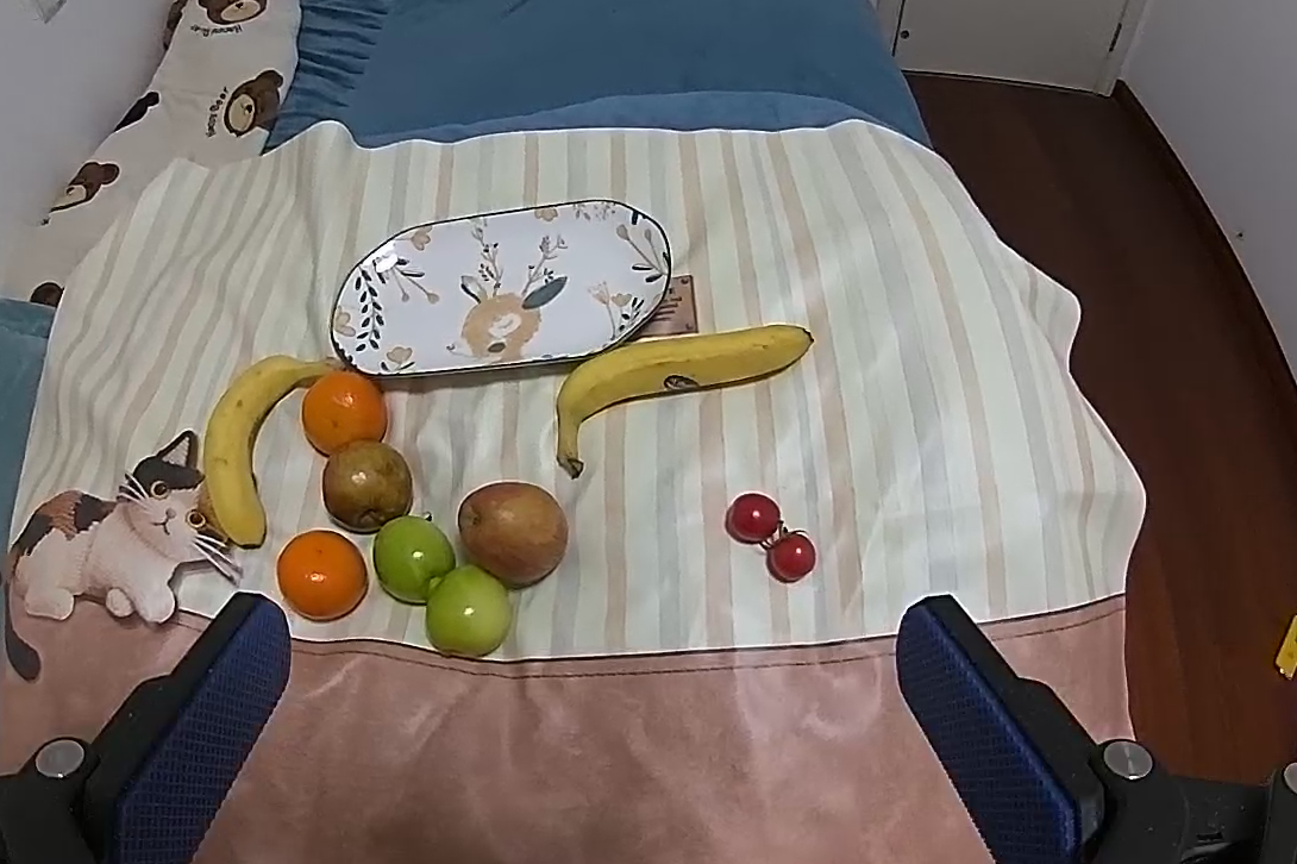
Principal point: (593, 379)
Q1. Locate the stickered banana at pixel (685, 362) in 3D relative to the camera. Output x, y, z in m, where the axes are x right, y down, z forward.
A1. (0.063, -0.019, 0.496)

